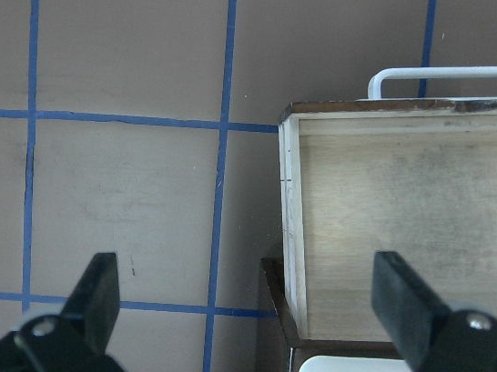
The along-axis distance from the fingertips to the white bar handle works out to 25.7cm.
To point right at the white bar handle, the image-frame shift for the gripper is up.
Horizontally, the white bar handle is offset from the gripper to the right.
